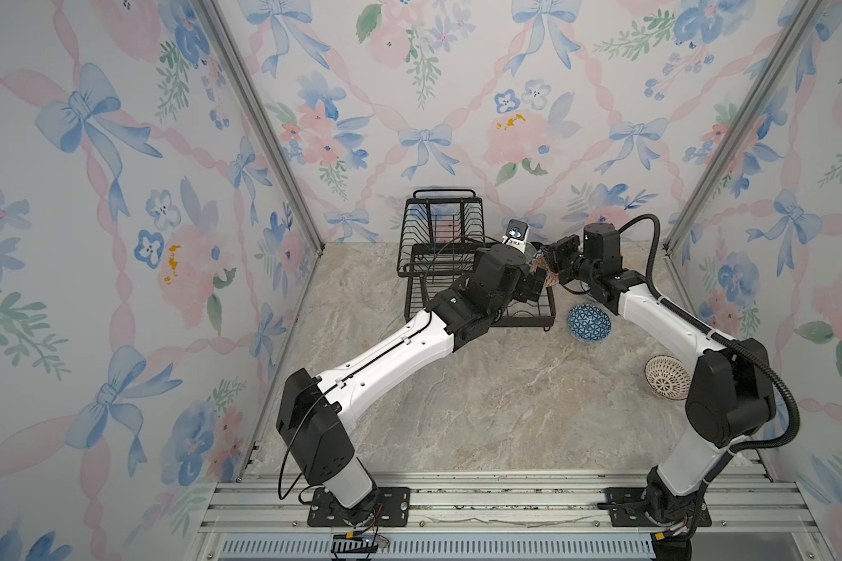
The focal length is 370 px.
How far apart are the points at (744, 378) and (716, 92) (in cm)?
71.7
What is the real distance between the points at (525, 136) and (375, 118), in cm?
38.8
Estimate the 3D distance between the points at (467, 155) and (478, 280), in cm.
57.8
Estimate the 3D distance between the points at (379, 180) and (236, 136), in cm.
35.5
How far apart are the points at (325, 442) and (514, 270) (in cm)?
32.6
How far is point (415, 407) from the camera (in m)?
0.89
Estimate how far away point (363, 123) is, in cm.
94.6
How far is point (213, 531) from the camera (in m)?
0.73
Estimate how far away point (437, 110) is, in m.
0.92
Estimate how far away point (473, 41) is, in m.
0.81
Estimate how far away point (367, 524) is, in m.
0.73
